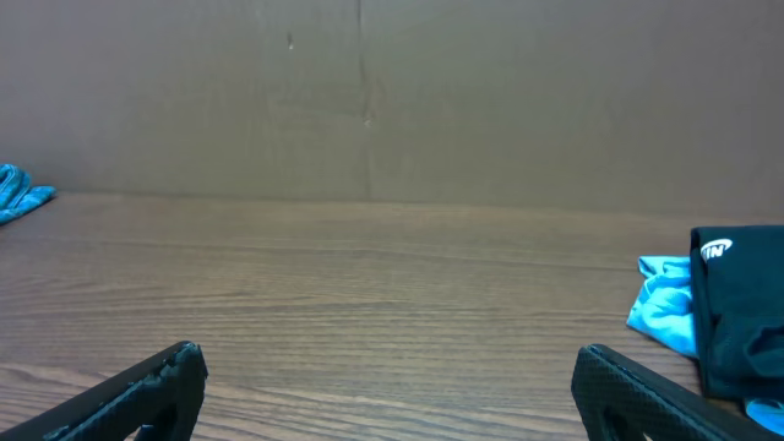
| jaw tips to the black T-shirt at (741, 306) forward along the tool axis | 16.9 cm |
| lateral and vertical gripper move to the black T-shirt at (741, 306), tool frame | 26.2 cm to the right and 11.0 cm down |
